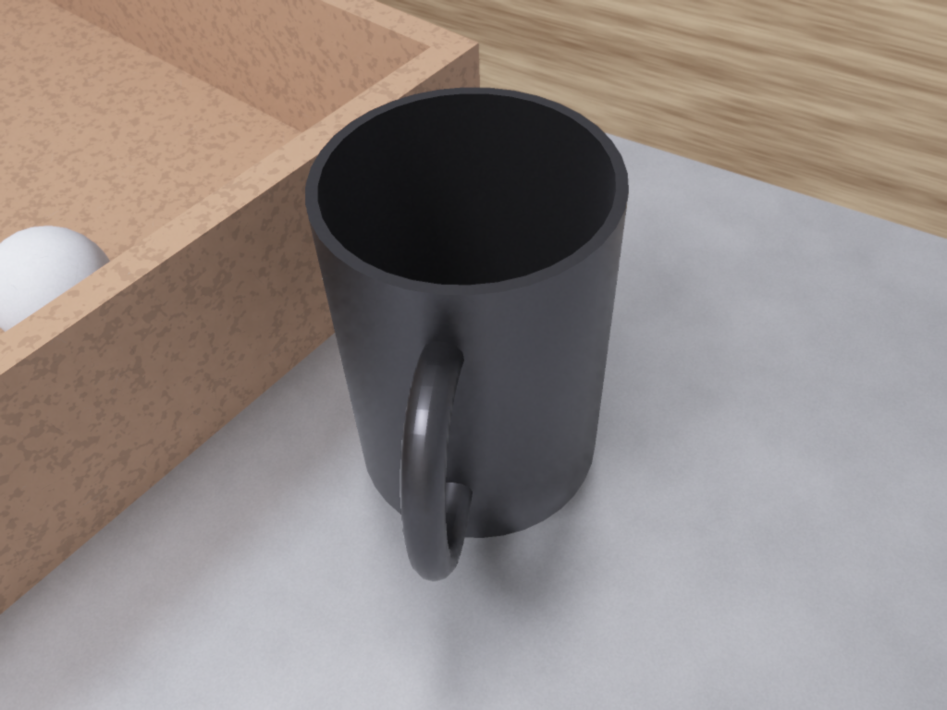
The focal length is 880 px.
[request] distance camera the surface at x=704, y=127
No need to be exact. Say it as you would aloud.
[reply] seventy-two centimetres
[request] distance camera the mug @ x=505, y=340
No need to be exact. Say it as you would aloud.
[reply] twenty centimetres
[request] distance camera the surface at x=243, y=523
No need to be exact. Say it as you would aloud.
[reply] twenty-seven centimetres
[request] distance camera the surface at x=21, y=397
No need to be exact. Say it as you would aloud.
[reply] twenty-two centimetres
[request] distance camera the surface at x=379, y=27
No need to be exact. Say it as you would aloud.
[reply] thirty-two centimetres
